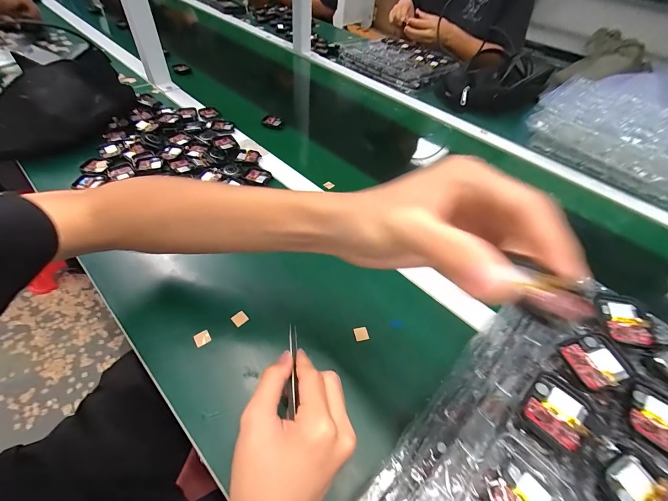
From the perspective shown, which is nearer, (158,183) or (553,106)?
(158,183)

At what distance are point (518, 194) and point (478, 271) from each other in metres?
0.064

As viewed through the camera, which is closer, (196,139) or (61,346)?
(196,139)

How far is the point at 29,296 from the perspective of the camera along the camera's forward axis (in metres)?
1.157

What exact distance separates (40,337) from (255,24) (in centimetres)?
135.0

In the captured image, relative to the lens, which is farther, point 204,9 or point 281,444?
point 204,9

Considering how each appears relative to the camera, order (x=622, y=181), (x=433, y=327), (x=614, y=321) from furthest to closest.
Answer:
1. (x=622, y=181)
2. (x=433, y=327)
3. (x=614, y=321)

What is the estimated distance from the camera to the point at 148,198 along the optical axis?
273mm

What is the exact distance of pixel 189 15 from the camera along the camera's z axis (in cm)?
153.4

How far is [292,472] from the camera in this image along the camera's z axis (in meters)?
0.214

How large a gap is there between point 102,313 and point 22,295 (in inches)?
12.15

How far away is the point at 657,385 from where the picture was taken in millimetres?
220

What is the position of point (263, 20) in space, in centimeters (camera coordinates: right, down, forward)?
(-25.7, -83.8, 113.6)

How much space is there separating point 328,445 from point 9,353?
52.78 inches

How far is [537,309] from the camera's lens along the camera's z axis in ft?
0.398

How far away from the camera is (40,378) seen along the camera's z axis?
3.201 feet

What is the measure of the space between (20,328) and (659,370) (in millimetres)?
1588

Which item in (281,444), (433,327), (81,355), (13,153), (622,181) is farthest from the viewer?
(81,355)

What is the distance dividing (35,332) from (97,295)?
20.6cm

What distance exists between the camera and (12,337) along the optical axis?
105.9 cm

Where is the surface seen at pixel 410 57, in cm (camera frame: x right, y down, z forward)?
(22.1, -55.4, 89.4)

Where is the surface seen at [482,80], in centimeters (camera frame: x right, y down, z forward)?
(34.5, -39.4, 72.2)

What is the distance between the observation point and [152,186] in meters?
0.278
